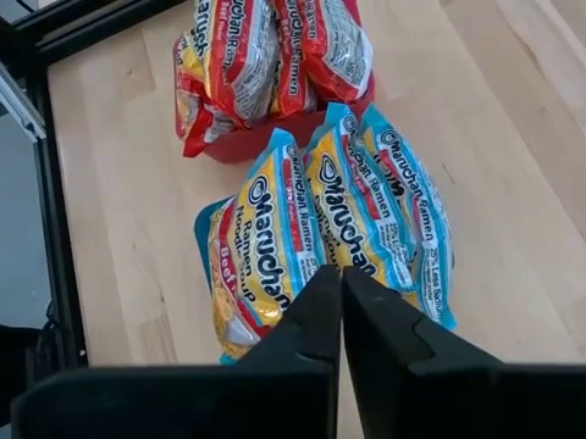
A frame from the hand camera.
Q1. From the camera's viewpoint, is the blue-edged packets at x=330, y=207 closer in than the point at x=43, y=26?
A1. yes

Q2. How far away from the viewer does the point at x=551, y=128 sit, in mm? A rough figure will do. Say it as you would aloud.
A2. three hundred fifty-two millimetres

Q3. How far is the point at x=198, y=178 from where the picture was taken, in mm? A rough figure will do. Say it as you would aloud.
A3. four hundred thirty millimetres

